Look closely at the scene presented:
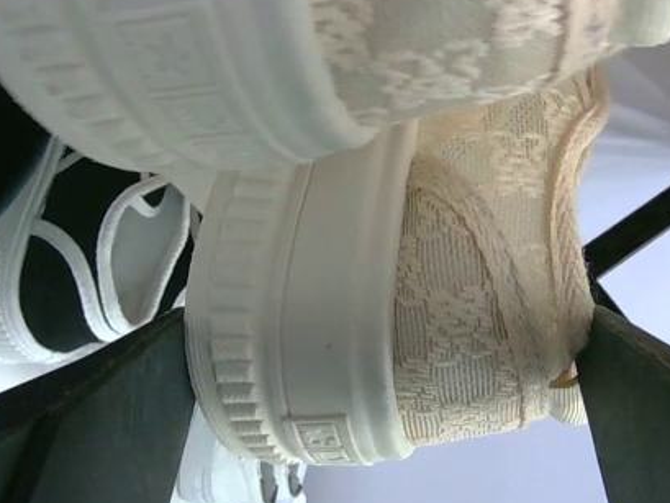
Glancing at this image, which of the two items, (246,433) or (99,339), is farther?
(99,339)

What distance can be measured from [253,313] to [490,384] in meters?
0.050

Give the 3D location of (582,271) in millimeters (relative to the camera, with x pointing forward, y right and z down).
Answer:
(130, 52, 4)

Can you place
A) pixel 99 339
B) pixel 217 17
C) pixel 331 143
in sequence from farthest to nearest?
pixel 99 339 > pixel 331 143 > pixel 217 17

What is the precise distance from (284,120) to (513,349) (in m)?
0.070

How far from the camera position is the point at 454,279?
4.99 inches

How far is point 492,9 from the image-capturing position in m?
0.073

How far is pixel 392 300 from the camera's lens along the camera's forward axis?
0.124 metres

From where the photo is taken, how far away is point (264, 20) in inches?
2.88

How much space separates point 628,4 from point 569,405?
8.8 cm

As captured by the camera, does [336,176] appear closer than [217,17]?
No

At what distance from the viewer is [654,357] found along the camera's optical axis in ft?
0.339

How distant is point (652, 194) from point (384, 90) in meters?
0.542

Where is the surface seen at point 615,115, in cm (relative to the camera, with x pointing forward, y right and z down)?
(48.0, 21.8, -10.6)

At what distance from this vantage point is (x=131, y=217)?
347 mm

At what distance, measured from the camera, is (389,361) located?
12.4 centimetres

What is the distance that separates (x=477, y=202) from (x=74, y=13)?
0.081 meters

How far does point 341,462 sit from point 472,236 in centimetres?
5.5

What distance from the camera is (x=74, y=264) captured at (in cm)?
30.8

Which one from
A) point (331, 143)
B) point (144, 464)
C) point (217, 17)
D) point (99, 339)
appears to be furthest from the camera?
point (99, 339)

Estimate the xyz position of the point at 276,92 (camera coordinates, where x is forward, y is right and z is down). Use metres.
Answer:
(0.081, -0.007, -0.020)

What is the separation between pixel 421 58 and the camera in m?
0.079

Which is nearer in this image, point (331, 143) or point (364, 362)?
point (331, 143)
